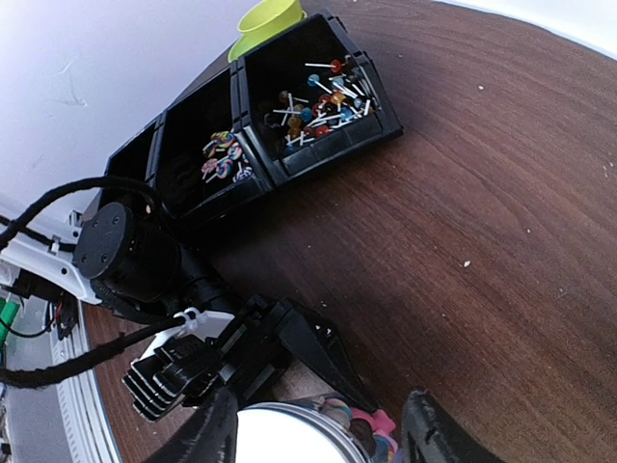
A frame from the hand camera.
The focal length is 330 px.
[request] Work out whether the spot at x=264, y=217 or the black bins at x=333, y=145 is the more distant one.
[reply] As for the spot at x=264, y=217 and the black bins at x=333, y=145, the farther away is the spot at x=264, y=217.
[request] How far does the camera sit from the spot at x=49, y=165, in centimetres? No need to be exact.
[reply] In this image, the depth of the spot at x=49, y=165 is roughly 52 centimetres.
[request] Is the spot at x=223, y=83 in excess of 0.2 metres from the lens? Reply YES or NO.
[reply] YES.
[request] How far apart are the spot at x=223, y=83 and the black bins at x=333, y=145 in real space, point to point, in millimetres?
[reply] distance from the spot at x=223, y=83 to the black bins at x=333, y=145 is roughly 183 millimetres
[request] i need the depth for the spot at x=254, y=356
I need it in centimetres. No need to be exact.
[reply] The spot at x=254, y=356 has a depth from the camera of 19 centimetres.
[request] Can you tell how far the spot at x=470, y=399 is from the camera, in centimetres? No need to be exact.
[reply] The spot at x=470, y=399 lies at roughly 18 centimetres from the camera.
